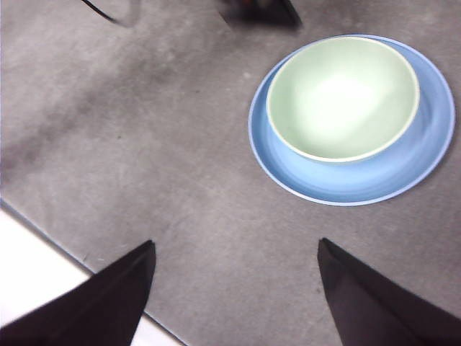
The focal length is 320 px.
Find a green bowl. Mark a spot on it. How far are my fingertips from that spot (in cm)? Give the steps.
Where the fingertips would meet: at (238, 250), depth ≈ 12.3 cm
Green bowl: at (343, 99), depth ≈ 37.2 cm
Ahead = object depth - fingertip depth = 37.2 - 12.3 = 24.9 cm
Right of the fingertips ≈ 12.1 cm
Down from the fingertips ≈ -11.3 cm
Total distance = √(ahead² + right² + down²) = √(24.9² + 12.1² + (-11.3)²) = 29.9 cm
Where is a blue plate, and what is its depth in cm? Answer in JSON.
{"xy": [375, 179], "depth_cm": 32.4}
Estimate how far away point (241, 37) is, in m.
0.447
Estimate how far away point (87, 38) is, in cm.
53.7
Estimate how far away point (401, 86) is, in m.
0.314
